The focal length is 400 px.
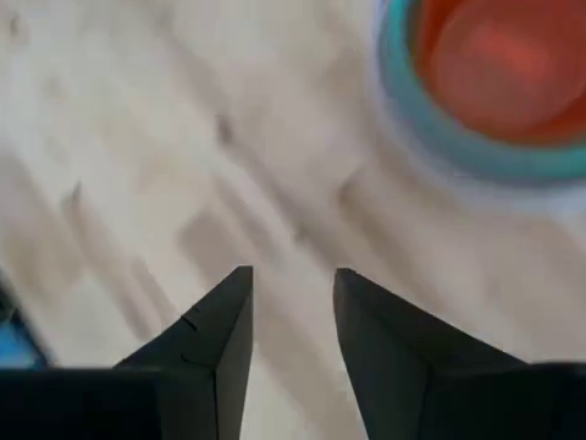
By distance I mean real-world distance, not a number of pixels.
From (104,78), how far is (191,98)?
0.094 metres

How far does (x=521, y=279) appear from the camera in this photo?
12.23 inches

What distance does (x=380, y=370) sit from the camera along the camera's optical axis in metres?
0.079

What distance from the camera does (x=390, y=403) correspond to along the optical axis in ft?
0.248

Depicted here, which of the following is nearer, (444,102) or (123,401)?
(123,401)

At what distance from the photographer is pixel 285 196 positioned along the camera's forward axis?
337 mm

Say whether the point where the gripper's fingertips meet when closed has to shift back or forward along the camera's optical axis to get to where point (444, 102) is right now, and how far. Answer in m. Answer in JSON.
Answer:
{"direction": "forward", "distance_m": 0.147}

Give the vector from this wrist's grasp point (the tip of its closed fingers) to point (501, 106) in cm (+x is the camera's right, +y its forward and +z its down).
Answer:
(12.7, 14.7, -8.8)

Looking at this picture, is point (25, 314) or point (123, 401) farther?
point (25, 314)

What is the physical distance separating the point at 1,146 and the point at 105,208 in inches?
5.62

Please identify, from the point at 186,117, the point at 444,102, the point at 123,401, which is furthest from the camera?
the point at 186,117

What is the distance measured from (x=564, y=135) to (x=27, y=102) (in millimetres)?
451

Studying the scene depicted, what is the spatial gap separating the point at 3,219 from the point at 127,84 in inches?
7.76

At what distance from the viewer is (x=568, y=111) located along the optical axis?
24.7 centimetres

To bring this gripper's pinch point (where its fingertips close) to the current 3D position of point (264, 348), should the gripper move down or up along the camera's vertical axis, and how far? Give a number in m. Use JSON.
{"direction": "down", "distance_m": 0.093}

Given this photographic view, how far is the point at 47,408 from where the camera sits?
0.034 meters

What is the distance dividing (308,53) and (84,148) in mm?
228

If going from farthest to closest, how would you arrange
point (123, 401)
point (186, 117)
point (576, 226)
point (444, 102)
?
point (186, 117), point (576, 226), point (444, 102), point (123, 401)

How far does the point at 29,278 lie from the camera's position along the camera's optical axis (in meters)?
0.385

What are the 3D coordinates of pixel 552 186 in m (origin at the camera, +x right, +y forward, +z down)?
(0.131, 0.215, -0.017)

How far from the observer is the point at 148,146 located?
35.8 cm

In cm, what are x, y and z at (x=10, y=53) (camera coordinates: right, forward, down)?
(-29.3, 38.3, -17.3)

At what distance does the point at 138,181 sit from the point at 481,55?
0.944 feet

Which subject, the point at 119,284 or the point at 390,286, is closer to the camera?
the point at 390,286

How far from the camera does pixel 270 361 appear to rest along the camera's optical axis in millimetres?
344

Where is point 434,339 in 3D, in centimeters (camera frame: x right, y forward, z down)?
(2.4, 7.0, 2.0)

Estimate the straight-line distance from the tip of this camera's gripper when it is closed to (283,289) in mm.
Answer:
233
